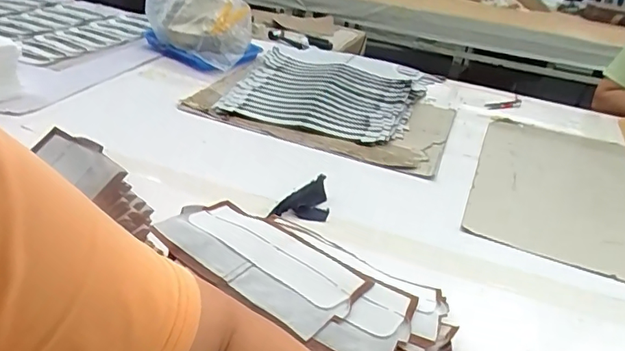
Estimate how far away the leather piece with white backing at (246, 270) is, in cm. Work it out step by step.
Endpoints: (187, 214), (345, 317)
Physical span ≈ 21.1 cm
Span in the image = √((345 − 187)² + (317 − 214)²) = 189 px
Focal length ≈ 500 px
Distance from the camera = focal length × physical span / span in the image = 500 × 21.1 / 189 = 55.8 cm
